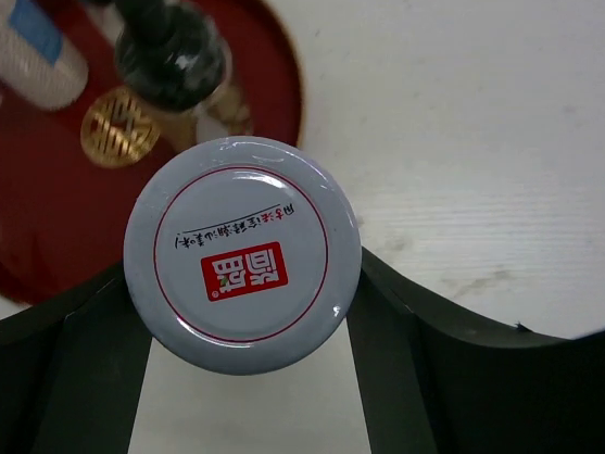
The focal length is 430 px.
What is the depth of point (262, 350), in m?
0.102
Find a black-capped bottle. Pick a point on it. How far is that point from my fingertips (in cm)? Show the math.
Where the fingertips would meet: pixel (250, 252), depth: about 14.9 cm
Black-capped bottle: pixel (174, 62), depth: about 22.3 cm
Forward = object depth - fingertip depth = 22.3 - 14.9 = 7.4 cm
Right of the fingertips: about -4.2 cm
Down from the fingertips: about -9.0 cm
Straight-line distance = sqrt(forward^2 + right^2 + down^2) = sqrt(7.4^2 + (-4.2)^2 + (-9.0)^2) = 12.4 cm
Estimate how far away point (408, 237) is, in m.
0.294
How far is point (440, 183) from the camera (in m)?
0.301
